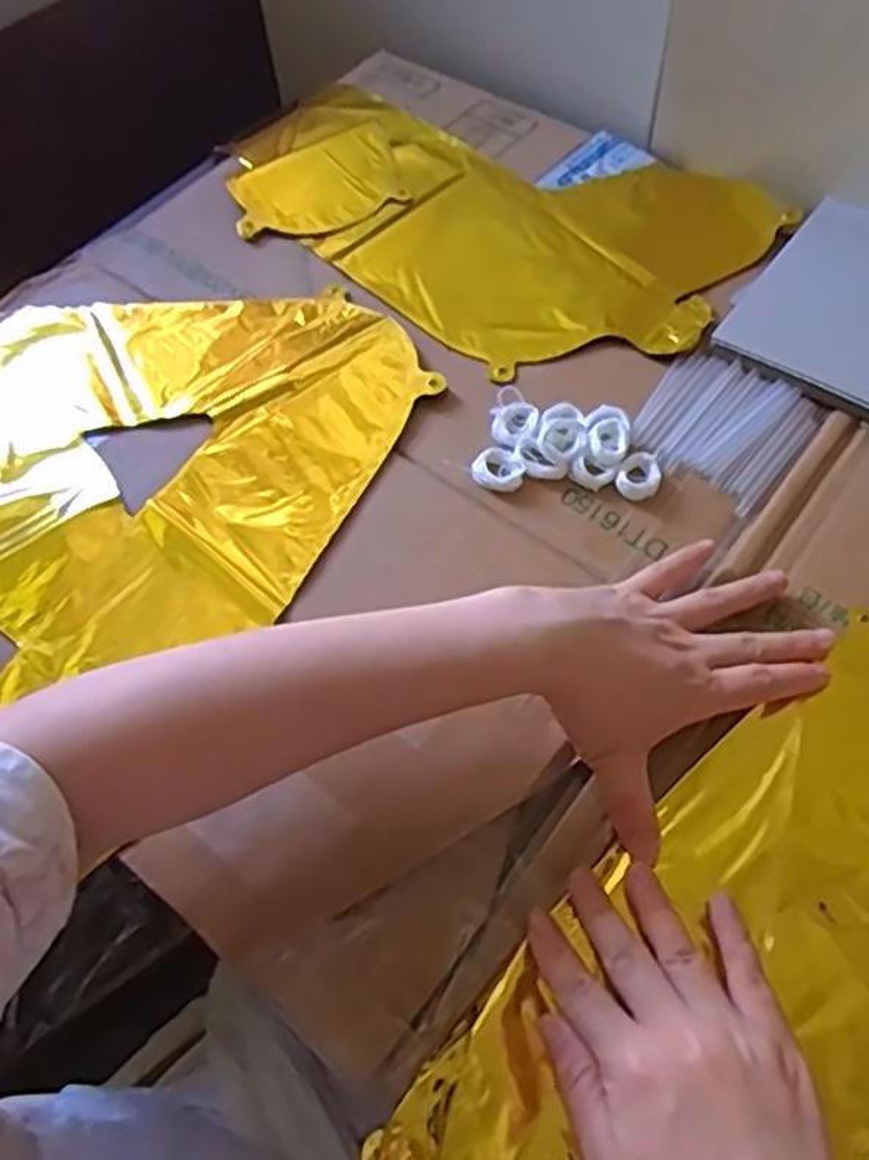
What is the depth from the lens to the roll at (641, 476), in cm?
46.7
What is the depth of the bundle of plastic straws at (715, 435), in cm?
49.7
